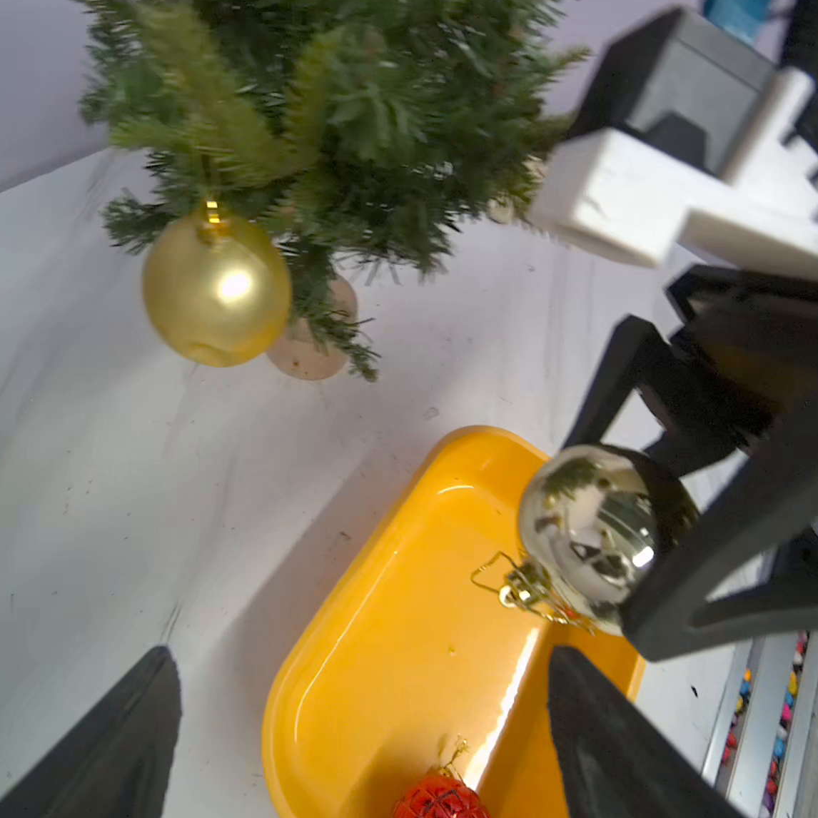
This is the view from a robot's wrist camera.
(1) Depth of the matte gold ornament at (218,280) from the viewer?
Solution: around 6.8 inches
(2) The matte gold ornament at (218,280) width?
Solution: around 2.1 inches
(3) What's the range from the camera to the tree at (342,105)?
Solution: around 6.2 inches
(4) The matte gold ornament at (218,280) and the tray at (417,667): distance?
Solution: around 10.2 inches
